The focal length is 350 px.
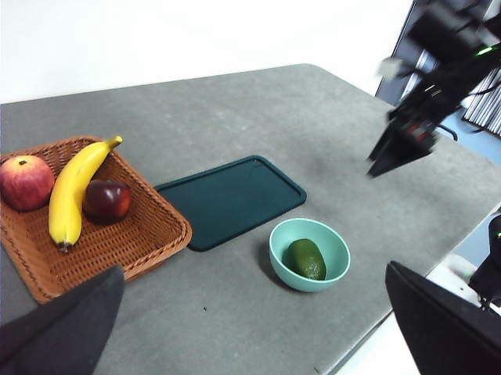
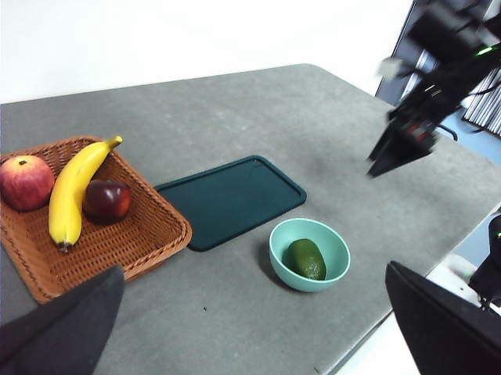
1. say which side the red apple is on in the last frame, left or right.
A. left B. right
A
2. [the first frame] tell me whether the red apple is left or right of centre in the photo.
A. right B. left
B
